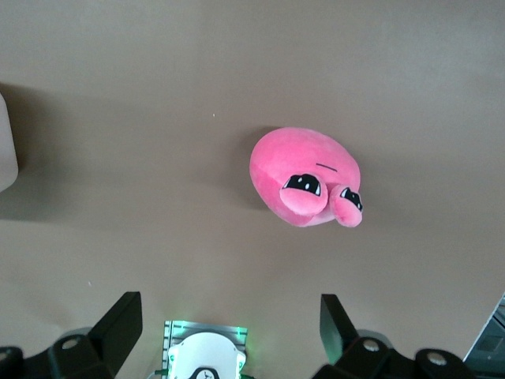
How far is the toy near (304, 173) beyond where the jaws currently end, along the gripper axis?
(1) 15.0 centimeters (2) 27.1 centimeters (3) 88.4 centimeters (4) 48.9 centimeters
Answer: 2
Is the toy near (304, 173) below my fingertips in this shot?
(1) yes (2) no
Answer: 2
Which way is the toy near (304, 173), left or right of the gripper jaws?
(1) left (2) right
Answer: 2
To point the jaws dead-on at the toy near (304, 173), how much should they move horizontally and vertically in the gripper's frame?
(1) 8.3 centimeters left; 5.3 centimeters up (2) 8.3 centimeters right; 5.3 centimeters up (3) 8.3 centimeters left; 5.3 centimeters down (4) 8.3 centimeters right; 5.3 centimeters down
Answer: 2
